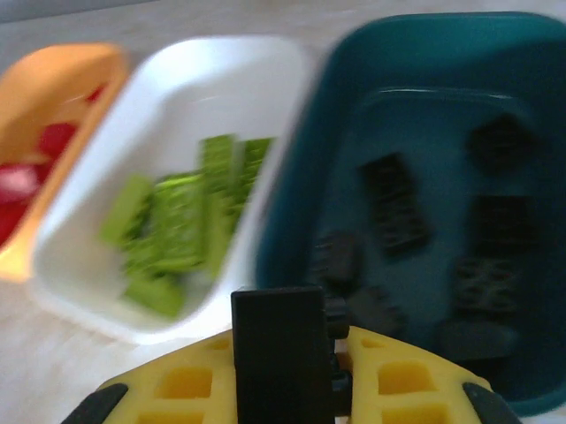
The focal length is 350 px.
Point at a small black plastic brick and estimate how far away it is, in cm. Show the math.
Pixel: (500, 145)
Edges: (490, 122), (514, 167)
Span in the image = sqrt((514 - 490)^2 + (167 - 122)^2) = 51 px
Physical span ≈ 3.5 cm
Depth = focal length * physical span / span in the image = 350 * 3.5 / 51 = 24.0 cm
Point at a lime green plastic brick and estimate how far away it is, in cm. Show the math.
Pixel: (122, 225)
Edges: (113, 244), (147, 177)
Span in the image = sqrt((147 - 113)^2 + (244 - 177)^2) = 75 px
Physical span ≈ 6.0 cm
Depth = focal length * physical span / span in the image = 350 * 6.0 / 75 = 28.0 cm
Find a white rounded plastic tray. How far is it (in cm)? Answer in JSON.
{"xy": [203, 87], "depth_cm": 34.2}
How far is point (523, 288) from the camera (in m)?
0.199
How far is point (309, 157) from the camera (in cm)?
24.6
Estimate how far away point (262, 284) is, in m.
0.192
